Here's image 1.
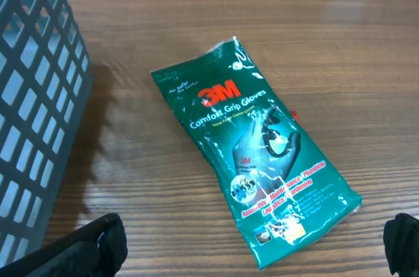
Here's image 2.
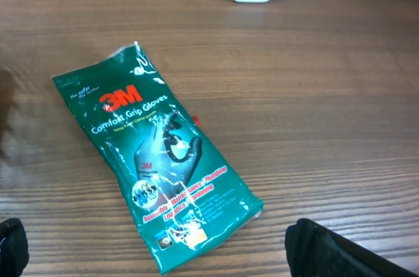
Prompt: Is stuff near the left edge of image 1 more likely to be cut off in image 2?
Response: Yes

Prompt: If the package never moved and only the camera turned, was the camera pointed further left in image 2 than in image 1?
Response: No

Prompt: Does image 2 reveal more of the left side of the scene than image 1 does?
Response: No

